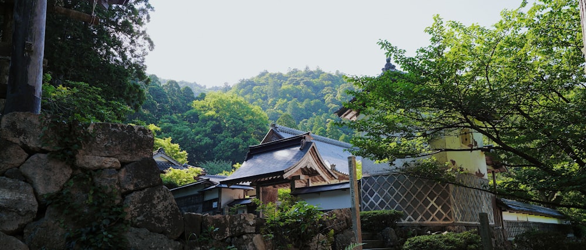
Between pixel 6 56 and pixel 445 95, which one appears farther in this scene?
pixel 445 95

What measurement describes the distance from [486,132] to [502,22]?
2.57 metres

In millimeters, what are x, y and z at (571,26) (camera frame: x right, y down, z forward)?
(6118, -2168, 8695)

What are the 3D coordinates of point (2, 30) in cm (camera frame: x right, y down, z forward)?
(-464, -151, 633)

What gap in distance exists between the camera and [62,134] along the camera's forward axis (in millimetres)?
4766

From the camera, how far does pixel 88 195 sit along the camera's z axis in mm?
4688

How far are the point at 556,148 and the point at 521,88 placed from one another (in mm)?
1739

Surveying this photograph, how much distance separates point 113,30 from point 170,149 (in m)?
14.5

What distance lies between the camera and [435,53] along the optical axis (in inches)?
359

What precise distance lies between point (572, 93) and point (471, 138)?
7.80 m

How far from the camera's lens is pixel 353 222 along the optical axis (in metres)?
7.62

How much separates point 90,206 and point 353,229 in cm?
471

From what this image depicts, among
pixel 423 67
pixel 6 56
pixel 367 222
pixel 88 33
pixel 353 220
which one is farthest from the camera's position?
pixel 88 33

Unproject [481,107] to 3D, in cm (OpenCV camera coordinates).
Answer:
(414, -39, 870)

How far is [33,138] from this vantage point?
182 inches

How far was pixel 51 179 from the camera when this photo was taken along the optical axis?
15.1 ft

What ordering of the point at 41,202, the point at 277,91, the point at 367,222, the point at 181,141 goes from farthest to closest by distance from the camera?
the point at 277,91, the point at 181,141, the point at 367,222, the point at 41,202

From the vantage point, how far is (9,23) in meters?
6.34

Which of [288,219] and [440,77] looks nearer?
[288,219]

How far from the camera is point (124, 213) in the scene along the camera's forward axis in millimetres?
4750

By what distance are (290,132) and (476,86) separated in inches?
903

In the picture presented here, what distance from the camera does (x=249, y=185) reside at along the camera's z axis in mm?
16625
